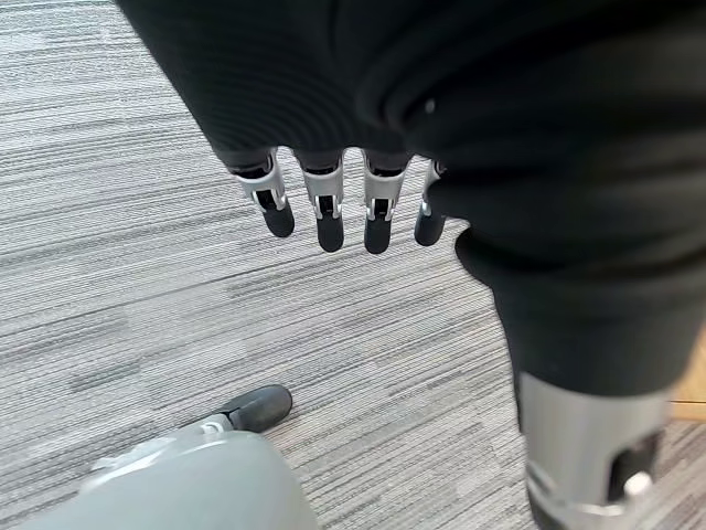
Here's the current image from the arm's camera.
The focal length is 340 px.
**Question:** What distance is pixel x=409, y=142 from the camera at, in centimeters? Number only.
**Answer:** 6.3

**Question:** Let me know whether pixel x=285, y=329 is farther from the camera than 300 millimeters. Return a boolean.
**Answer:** True

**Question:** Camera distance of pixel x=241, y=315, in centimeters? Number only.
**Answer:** 56.5

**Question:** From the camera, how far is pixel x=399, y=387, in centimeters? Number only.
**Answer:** 61.9

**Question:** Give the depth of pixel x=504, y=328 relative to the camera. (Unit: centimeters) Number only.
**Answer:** 6.7

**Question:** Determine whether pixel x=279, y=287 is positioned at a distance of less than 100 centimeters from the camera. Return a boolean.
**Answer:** True

